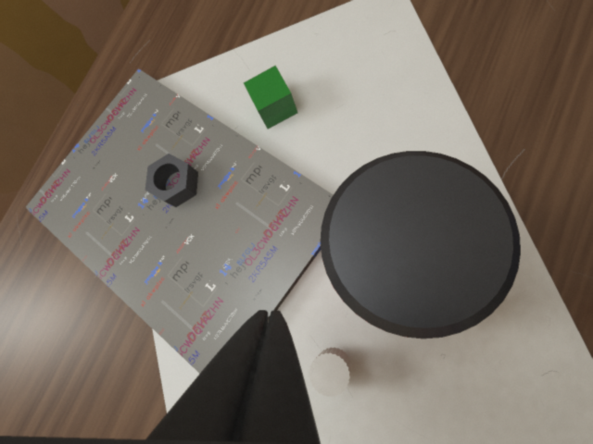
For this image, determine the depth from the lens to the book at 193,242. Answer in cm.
about 25.4 cm
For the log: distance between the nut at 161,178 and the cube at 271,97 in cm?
about 10.2 cm
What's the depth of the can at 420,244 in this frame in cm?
about 13.0 cm
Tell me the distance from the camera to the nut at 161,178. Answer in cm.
about 26.3 cm
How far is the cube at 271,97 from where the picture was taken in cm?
about 25.2 cm
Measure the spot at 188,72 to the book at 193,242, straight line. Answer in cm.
about 15.7 cm
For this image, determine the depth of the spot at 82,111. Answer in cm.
about 32.0 cm
